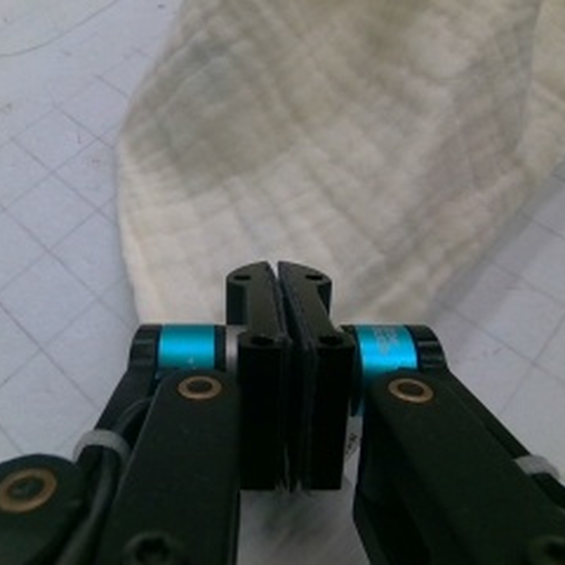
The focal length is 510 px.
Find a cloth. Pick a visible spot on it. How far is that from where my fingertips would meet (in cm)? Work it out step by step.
Where the fingertips would meet: pixel (270, 311), depth ≈ 11.2 cm
Cloth: pixel (361, 130), depth ≈ 14.4 cm
Forward = object depth − fingertip depth = 14.4 − 11.2 = 3.2 cm
Right of the fingertips ≈ 2.9 cm
Down from the fingertips ≈ -4.9 cm
Distance = √(forward² + right² + down²) = √(3.2² + 2.9² + (-4.9)²) = 6.5 cm
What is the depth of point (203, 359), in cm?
8.2
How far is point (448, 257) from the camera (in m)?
0.131
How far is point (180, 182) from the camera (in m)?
0.151
